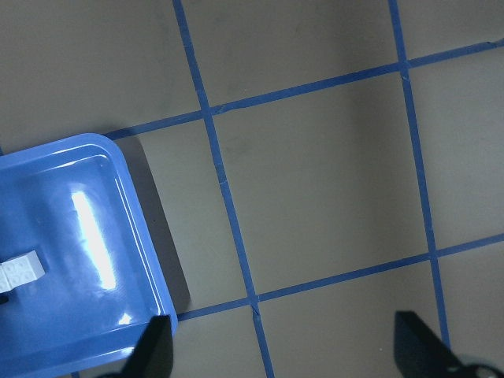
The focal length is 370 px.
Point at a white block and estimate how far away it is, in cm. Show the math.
Position in the image: (24, 269)
Edge pixels: (17, 256), (29, 282)
Span in the image = sqrt((29 - 17)**2 + (282 - 256)**2) = 29 px
Real span ~ 3.2 cm
Depth = focal length * real span / span in the image = 370 * 3.2 / 29 = 40.8 cm
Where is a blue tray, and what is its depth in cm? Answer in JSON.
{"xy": [71, 209], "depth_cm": 43.6}
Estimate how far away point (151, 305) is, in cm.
45.8
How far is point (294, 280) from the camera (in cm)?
46.5
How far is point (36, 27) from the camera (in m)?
0.402
